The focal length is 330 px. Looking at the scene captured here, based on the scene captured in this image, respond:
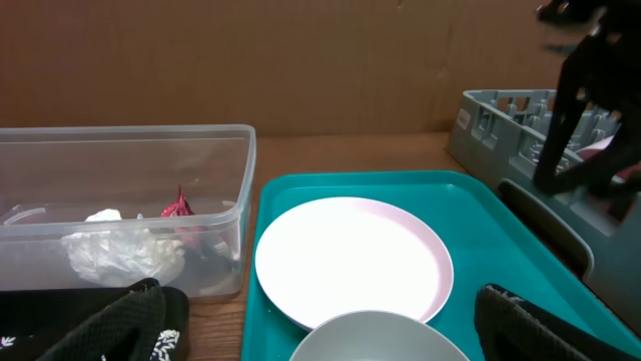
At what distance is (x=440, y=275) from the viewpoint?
0.302 m

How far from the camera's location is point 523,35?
1.861ft

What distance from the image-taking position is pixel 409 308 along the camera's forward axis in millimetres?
278

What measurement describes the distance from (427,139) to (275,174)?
305 mm

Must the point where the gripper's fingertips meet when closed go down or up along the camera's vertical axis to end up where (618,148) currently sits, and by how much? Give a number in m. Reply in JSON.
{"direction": "up", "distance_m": 0.050}

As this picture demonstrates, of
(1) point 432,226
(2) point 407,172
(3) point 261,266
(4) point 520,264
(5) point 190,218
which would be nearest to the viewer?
(5) point 190,218

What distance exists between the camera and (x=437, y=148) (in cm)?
58.0

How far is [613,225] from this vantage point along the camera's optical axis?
0.970 feet

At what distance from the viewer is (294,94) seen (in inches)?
22.45

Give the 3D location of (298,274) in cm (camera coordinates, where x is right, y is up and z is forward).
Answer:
(-2.1, -8.7, 30.6)

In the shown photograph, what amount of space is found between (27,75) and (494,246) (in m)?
0.716

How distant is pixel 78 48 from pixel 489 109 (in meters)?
0.627

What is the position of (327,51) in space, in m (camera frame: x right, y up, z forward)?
(0.009, 0.215, 0.538)

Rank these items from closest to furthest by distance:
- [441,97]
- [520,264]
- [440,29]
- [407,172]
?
1. [520,264]
2. [407,172]
3. [440,29]
4. [441,97]

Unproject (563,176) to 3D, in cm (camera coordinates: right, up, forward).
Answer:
(14.1, 0.3, 18.8)

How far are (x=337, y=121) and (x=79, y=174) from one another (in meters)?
0.400

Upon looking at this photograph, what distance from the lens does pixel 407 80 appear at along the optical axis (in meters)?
0.581

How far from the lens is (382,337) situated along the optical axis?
0.220m

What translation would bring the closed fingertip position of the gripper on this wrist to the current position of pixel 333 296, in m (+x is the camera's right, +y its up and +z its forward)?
(0.011, -0.068, 0.193)

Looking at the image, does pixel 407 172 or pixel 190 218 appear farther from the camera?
pixel 407 172

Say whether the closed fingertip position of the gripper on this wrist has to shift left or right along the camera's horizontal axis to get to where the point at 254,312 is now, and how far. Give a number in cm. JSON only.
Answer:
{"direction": "left", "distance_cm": 5.3}

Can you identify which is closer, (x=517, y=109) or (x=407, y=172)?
(x=407, y=172)

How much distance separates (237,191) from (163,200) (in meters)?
0.094

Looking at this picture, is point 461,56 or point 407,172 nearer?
point 407,172

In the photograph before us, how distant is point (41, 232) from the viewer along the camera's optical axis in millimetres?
218

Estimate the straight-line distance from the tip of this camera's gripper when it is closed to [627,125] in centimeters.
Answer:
17.6

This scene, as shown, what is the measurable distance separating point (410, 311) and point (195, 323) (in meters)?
0.180
